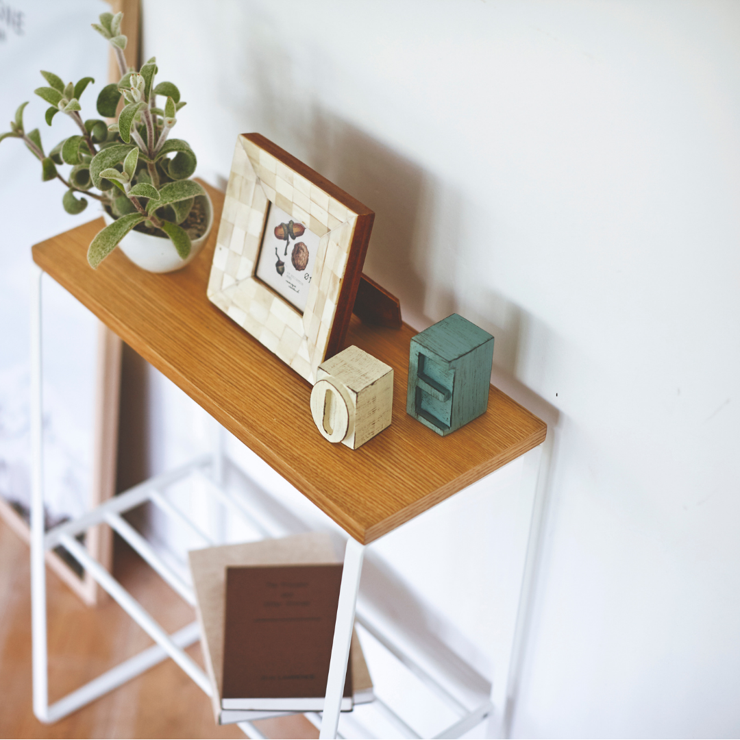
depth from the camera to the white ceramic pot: 130.0 cm.
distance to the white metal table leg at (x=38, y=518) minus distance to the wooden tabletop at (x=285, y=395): 43.5 cm.
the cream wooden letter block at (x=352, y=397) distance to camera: 109.6 cm.
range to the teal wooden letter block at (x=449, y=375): 111.5 cm.
